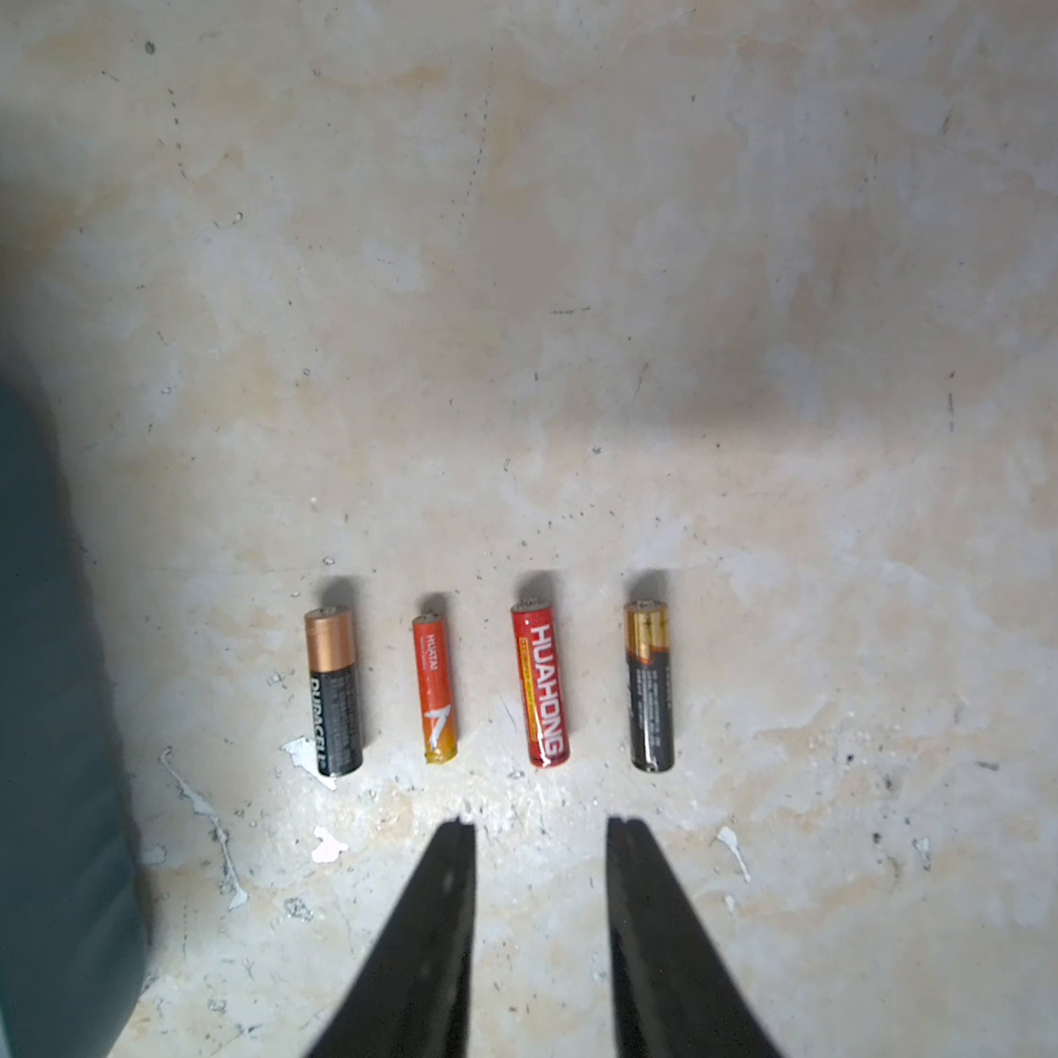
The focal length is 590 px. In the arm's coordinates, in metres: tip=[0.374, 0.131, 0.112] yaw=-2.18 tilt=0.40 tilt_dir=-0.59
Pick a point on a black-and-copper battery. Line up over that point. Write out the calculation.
Black-and-copper battery: at (330, 626)
Going straight down, the gripper lands at: (531, 679)
Error right in the image ≈ -0.061 m
Error up in the image ≈ 0.016 m
Image right, in the arm's axes = (cos(yaw), sin(yaw)) = (cos(-2.18), sin(-2.18)) = (-0.572, -0.820)
Image up, in the arm's axes = (-sin(yaw), cos(yaw)) = (0.820, -0.572)
Move = error right * image right + error up * image up = -0.061 * (-0.572, -0.820) + 0.016 * (0.820, -0.572) = (0.048, 0.041) m
Target = tip + move = (0.374, 0.131) + (0.048, 0.041) = (0.422, 0.172) m
Distance to move = sqrt(0.048^2 + 0.041^2) = 0.063 m
Lined up to begin with (within 0.02 m)? 0.063 >= 0.02, so no
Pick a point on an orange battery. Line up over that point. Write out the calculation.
Orange battery: at (429, 626)
Going straight down, the gripper lands at: (531, 679)
Error right in the image ≈ -0.031 m
Error up in the image ≈ 0.015 m
Image right, in the arm's axes = (cos(yaw), sin(yaw)) = (cos(-2.18), sin(-2.18)) = (-0.572, -0.820)
Image up, in the arm's axes = (-sin(yaw), cos(yaw)) = (0.820, -0.572)
Move = error right * image right + error up * image up = -0.031 * (-0.572, -0.820) + 0.015 * (0.820, -0.572) = (0.030, 0.017) m
Target = tip + move = (0.374, 0.131) + (0.030, 0.017) = (0.404, 0.148) m
Distance to move = sqrt(0.030^2 + 0.017^2) = 0.034 m
Lined up to begin with (within 0.02 m)? 0.034 >= 0.02, so no
